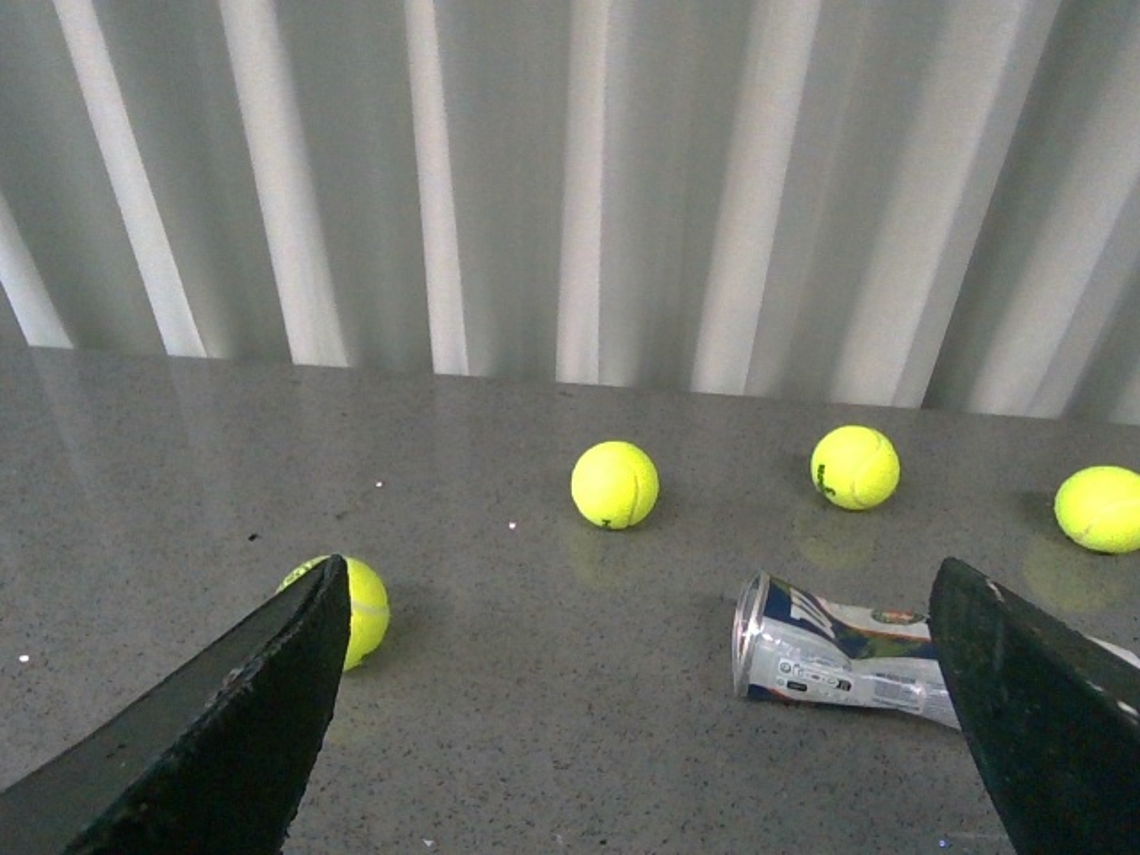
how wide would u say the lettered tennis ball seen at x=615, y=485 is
6.5 centimetres
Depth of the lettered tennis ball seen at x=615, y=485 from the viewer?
52.9 centimetres
